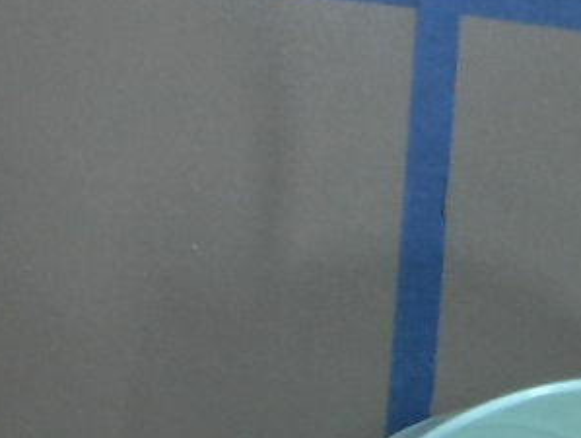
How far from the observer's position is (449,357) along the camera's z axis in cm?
20.1

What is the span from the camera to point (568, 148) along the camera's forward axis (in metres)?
0.21

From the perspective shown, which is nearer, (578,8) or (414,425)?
(414,425)

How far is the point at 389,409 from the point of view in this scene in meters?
0.20

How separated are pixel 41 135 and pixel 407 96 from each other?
0.08 meters

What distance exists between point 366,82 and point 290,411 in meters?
0.07

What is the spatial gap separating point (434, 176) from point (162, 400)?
0.249 feet

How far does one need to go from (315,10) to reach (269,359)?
7.6 cm

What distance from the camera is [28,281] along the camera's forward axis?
0.596ft

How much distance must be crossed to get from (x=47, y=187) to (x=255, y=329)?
0.05 m

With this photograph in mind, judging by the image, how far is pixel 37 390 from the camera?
181mm

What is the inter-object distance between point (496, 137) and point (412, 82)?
0.072 feet

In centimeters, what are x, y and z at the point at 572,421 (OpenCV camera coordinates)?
(5.5, 4.0, 19.0)

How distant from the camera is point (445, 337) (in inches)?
7.92

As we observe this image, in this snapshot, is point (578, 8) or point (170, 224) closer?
point (170, 224)

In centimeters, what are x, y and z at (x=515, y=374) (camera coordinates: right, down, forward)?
(4.8, 3.4, 20.5)

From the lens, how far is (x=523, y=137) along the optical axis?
0.683ft

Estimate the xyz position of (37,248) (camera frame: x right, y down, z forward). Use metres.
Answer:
(-0.052, 0.006, 0.183)

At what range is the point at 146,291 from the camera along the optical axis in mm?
187

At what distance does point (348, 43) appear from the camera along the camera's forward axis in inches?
7.89
